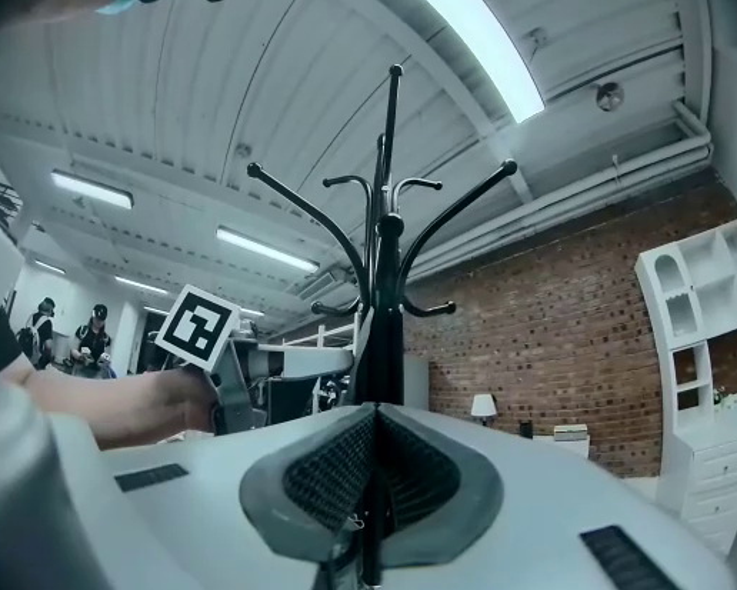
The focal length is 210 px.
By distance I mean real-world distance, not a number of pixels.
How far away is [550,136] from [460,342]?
81.35 inches

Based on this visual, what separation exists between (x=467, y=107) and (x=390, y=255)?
1.50m

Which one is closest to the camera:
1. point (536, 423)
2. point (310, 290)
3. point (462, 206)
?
point (462, 206)

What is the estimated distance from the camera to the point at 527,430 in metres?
1.27

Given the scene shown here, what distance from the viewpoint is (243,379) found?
0.17 m

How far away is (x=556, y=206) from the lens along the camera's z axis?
1352mm

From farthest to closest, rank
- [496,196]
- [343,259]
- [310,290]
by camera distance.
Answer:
[310,290] → [343,259] → [496,196]

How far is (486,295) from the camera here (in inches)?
80.00

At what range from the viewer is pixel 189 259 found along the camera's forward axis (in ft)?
10.19

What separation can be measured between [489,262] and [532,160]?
1076mm

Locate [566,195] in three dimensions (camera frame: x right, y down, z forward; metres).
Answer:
(1.523, -0.784, 1.211)

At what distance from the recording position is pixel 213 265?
334.4 centimetres

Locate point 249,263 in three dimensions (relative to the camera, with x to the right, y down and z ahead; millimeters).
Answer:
(-2027, -535, 3393)

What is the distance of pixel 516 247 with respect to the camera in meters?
1.88

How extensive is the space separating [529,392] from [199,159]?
11.809 ft

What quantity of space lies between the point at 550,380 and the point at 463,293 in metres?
1.23

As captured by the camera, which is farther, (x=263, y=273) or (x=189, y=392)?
(x=263, y=273)

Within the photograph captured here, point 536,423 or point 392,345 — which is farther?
point 536,423

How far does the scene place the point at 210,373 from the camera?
163 mm

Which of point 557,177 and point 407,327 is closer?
point 557,177

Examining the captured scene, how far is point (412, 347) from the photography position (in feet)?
8.78

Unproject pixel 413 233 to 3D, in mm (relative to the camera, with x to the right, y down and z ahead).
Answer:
(542, -747, 2520)

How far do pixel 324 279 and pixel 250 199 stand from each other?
163.3 centimetres
